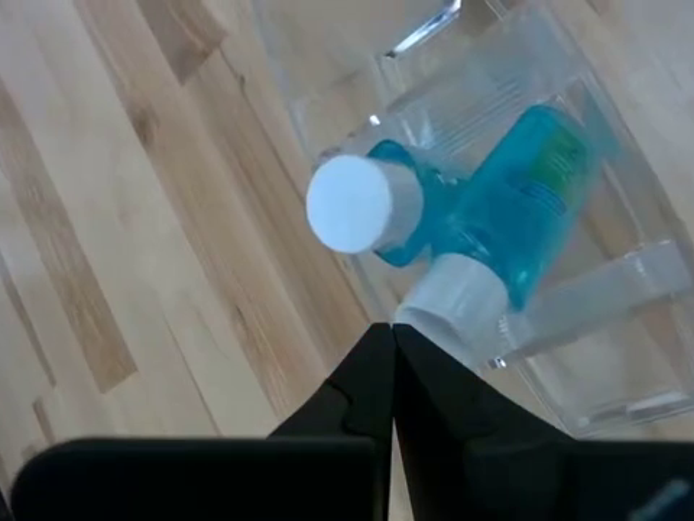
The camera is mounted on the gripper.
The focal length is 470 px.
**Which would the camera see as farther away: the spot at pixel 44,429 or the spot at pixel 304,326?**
the spot at pixel 44,429

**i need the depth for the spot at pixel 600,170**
roughly 6.6 inches

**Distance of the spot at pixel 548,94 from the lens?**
roughly 6.8 inches

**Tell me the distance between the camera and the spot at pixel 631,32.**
roughly 6.2 inches

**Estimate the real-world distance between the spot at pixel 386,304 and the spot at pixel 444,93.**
roughly 3.6 inches

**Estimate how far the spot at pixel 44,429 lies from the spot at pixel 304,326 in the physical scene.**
roughly 10.4 inches

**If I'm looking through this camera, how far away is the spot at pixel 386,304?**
roughly 8.3 inches

